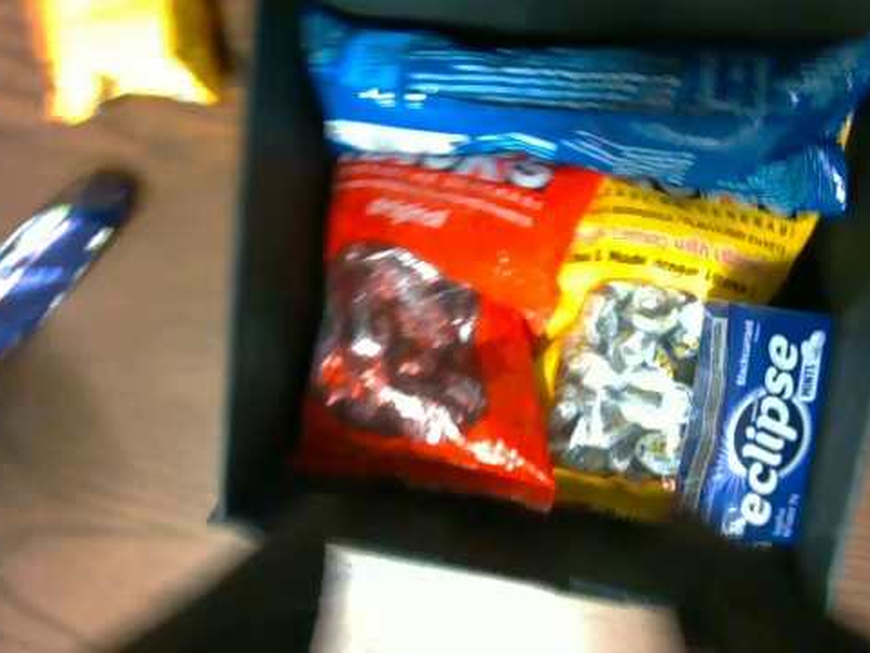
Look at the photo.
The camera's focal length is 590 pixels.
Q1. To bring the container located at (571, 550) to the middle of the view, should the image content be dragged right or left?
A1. Left

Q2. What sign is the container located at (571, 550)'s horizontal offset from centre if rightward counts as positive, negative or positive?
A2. Positive

